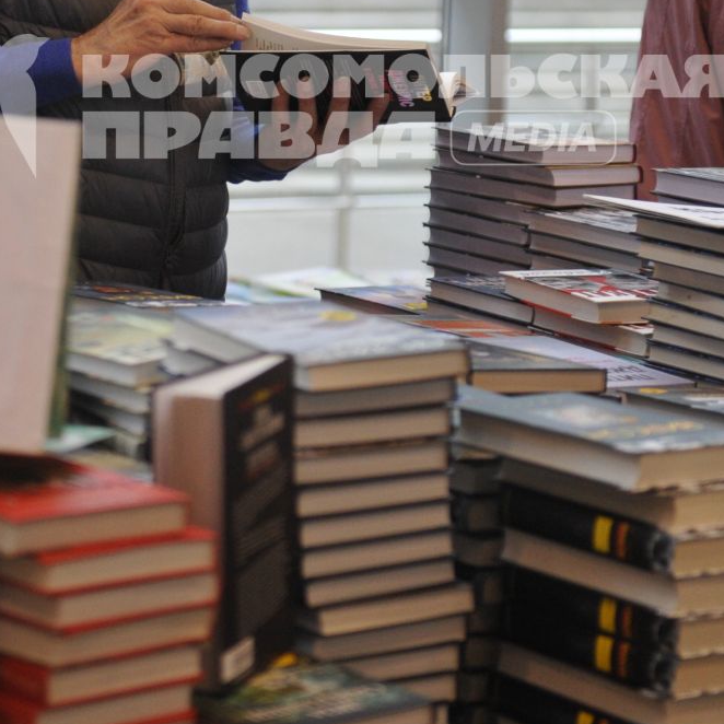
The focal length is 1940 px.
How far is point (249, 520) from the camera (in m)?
1.415
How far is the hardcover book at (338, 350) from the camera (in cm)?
153.0
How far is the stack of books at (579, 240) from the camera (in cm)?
259.4
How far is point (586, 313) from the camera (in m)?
2.340
